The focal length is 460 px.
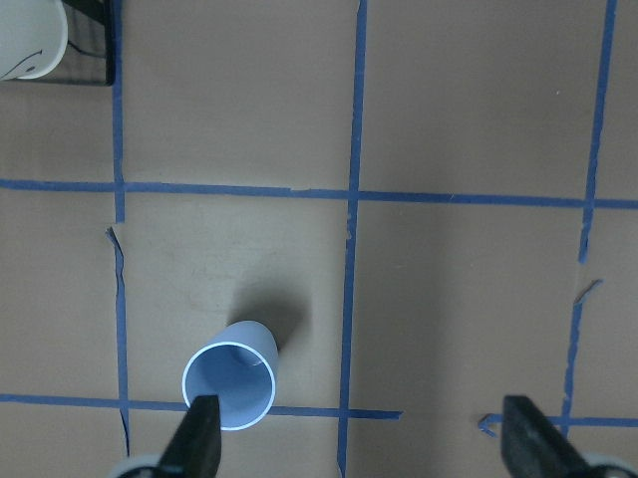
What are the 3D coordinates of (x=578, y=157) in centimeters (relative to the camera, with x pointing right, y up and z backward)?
(25.9, 8.4, -46.5)

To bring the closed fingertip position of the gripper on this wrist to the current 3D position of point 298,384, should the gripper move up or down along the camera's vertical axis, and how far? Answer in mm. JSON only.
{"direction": "down", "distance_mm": 99}

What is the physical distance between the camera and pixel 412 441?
50.8 cm

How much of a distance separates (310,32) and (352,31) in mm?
41

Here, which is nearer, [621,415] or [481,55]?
[481,55]

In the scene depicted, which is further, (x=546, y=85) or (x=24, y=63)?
(x=546, y=85)

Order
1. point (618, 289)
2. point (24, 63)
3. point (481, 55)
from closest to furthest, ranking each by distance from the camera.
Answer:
point (24, 63) < point (481, 55) < point (618, 289)

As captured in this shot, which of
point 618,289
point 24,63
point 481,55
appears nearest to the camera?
point 24,63

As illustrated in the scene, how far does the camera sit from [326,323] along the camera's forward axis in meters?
0.492

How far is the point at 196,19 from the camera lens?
452mm

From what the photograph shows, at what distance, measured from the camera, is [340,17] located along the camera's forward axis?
0.450 m

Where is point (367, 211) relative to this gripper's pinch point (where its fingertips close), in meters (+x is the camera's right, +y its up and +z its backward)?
(0.034, 0.088, -0.315)

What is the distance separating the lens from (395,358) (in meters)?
0.496

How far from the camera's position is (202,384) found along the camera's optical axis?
426 millimetres

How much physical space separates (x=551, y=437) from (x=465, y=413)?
42.1cm

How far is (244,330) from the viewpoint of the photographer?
1.472ft

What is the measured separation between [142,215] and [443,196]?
0.310m

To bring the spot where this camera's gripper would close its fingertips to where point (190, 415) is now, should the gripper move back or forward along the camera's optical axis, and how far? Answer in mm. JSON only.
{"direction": "back", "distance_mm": 30}

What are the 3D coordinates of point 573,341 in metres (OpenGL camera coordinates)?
(0.268, -0.107, -0.491)

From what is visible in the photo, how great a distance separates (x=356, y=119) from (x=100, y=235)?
0.953 feet

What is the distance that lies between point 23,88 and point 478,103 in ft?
1.491

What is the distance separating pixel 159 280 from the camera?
1.599 feet

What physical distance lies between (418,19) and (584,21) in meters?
0.162

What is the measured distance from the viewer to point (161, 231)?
48.0 centimetres

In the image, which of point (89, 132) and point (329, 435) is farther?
point (329, 435)

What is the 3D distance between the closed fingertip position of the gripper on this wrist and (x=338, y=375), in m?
0.351

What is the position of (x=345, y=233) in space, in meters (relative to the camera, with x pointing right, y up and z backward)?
(0.025, 0.008, -0.478)
